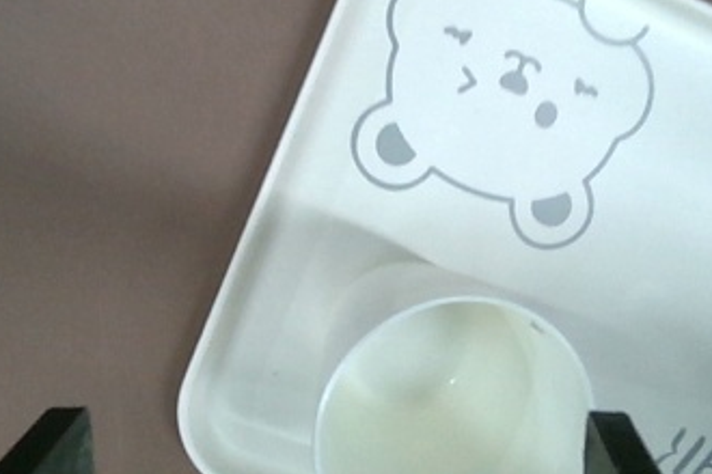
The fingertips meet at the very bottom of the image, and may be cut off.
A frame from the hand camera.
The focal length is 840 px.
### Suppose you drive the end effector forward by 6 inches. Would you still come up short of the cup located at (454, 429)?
no

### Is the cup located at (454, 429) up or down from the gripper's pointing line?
down

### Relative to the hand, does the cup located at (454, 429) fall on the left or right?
right

